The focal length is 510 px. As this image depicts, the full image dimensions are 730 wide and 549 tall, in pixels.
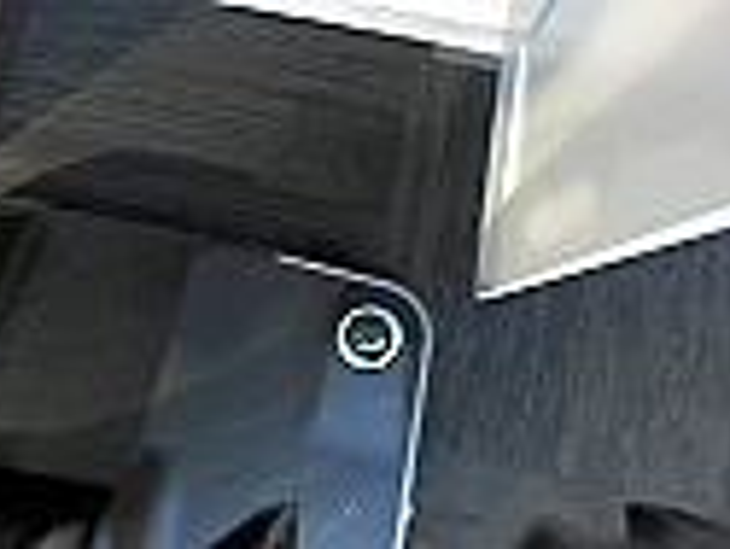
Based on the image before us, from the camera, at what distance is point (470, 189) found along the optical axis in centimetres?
75.7

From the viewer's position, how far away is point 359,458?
0.447 meters

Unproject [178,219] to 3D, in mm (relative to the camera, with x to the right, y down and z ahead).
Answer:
(-272, -81, 758)

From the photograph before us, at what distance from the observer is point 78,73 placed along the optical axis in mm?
779

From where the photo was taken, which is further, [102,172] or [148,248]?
[102,172]

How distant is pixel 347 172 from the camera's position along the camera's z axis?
76.3 cm

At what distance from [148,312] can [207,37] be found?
19.01 inches

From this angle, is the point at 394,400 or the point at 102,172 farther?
the point at 102,172

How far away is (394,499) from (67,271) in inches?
15.33

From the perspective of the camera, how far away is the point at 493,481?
702 mm

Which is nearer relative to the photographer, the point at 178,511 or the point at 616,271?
the point at 178,511

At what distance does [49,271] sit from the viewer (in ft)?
1.714

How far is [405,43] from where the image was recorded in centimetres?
78.2

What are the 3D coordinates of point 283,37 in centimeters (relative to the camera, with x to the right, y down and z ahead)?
(-12.4, -36.1, 78.5)

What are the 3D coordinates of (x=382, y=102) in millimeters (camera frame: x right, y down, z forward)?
(28, -260, 773)

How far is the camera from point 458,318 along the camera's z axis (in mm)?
738

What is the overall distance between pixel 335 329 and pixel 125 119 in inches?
20.79

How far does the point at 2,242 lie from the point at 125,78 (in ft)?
1.246

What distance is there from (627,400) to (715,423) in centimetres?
12.8

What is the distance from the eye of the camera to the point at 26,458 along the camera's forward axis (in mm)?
465

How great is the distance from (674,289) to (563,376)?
210 millimetres
